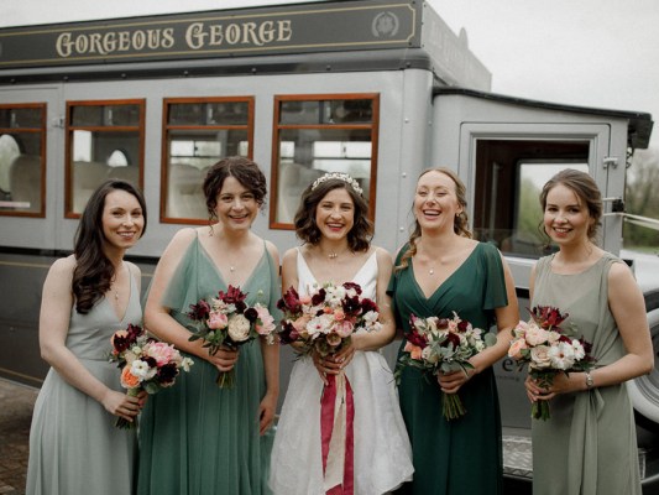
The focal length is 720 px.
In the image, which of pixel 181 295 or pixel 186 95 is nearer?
pixel 181 295

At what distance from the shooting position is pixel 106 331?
3.21m

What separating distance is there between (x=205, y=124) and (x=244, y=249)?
212cm

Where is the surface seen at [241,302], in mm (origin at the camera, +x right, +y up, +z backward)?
(-370, -232, -3038)

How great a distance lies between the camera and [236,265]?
340cm

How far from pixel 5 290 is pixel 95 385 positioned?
3.63 meters

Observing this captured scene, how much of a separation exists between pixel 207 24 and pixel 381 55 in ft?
4.60

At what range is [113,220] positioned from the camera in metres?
3.20

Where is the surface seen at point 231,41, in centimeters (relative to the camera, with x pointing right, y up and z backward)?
(-70, 148, -519)

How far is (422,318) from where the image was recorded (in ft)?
10.7

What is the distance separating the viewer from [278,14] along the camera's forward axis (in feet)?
16.5

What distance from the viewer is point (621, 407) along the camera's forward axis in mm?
3023

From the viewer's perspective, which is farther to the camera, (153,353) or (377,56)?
(377,56)

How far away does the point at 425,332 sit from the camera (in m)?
3.06

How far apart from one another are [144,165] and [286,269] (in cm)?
241

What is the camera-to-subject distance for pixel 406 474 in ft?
10.7

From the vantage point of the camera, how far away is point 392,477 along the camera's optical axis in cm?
323

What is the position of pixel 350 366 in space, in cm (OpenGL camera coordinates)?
(10, -57, -341)

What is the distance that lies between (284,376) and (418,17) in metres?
2.59

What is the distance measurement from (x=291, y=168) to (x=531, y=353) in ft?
8.60

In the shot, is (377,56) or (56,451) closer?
(56,451)
